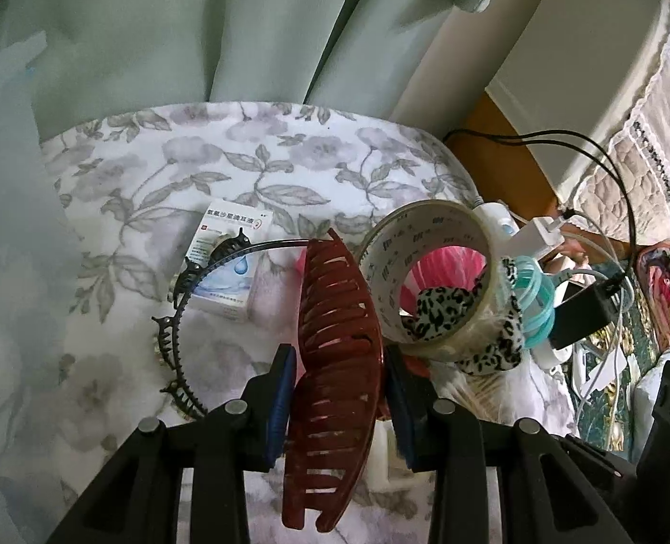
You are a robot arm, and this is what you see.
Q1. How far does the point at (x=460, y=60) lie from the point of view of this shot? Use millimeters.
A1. 271 millimeters

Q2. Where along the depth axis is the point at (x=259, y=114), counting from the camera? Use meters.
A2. 0.28 meters

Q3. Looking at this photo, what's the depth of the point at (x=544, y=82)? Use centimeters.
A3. 20 centimeters

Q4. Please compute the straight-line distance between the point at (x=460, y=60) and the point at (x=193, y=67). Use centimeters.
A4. 31 centimeters

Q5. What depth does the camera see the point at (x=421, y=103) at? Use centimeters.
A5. 34 centimeters

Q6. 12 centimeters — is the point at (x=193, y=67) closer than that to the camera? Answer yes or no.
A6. No

